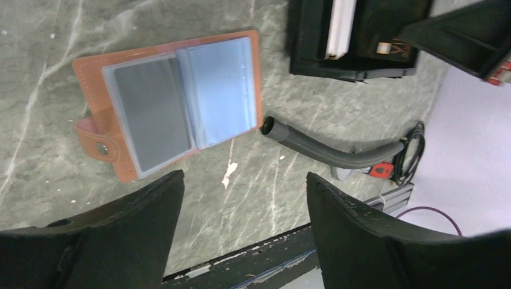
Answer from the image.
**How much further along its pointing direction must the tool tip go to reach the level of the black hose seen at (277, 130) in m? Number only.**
0.120

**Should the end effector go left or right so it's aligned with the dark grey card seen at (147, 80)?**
left

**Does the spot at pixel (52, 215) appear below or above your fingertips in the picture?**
below

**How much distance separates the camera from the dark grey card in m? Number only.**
0.204

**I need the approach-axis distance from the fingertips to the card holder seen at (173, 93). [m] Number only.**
0.088

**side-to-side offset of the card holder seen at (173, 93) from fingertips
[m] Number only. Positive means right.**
-0.062

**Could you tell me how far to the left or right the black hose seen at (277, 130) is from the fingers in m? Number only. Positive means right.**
0.031

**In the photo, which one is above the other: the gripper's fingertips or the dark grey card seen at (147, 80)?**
the dark grey card seen at (147, 80)

